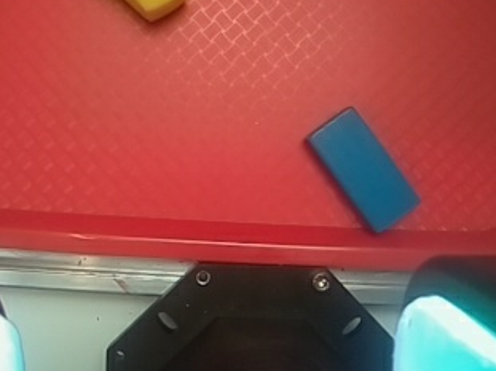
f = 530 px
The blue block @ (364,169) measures 3.1 centimeters across.
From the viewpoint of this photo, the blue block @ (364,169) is 27.0 centimeters away.
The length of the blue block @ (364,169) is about 6.3 centimeters.
